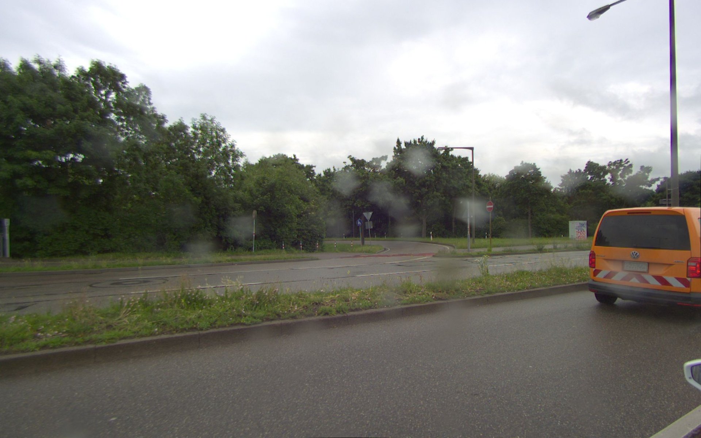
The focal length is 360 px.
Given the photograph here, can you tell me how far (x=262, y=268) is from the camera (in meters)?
12.5

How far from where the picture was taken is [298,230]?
30328mm

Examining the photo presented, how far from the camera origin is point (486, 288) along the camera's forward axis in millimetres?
7029

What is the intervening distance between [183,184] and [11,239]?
7.85 metres

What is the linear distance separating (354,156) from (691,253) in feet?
120

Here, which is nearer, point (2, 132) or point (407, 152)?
point (2, 132)

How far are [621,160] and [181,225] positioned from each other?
60289 millimetres

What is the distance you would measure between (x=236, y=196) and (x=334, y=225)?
51.7 m

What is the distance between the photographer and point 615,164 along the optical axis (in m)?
54.1

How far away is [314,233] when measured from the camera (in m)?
31.9

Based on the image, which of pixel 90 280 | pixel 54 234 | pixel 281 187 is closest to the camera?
pixel 90 280

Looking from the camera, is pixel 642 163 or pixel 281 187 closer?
pixel 281 187

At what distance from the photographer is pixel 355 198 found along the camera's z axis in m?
38.0

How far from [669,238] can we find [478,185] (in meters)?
56.9

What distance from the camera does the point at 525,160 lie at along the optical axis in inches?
2230

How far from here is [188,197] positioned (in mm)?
20184

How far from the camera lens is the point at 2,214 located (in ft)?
52.4

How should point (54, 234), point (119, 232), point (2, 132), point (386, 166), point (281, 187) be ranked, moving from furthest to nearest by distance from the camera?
1. point (386, 166)
2. point (281, 187)
3. point (119, 232)
4. point (54, 234)
5. point (2, 132)

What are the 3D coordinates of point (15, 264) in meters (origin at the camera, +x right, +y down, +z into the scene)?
(-12.05, 1.47, 12.83)

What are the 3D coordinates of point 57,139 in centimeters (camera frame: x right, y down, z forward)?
(-1248, -334, 1520)

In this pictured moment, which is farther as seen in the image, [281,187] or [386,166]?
[386,166]

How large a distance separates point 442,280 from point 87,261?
46.2 ft

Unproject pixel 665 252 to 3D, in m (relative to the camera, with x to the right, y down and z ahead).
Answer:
(4.37, 0.42, 5.03)
